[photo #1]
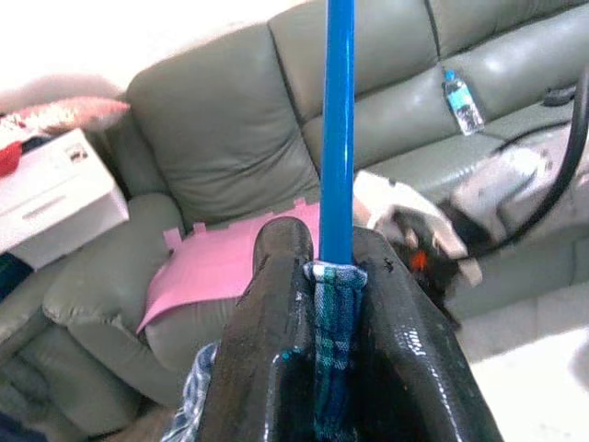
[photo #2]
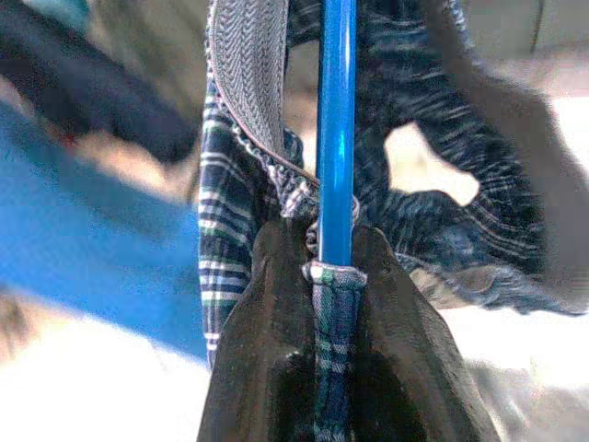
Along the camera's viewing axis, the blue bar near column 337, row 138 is 72mm out.
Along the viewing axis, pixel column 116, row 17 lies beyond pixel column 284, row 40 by 762mm.
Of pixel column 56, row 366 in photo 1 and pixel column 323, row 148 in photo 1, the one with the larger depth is pixel column 56, row 366 in photo 1.
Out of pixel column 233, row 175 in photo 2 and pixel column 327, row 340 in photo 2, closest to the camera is pixel column 327, row 340 in photo 2.
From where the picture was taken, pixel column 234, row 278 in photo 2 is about 119mm away.
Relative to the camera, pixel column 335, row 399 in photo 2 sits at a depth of 67mm.
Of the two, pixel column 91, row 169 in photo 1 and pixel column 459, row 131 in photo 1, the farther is pixel column 459, row 131 in photo 1.
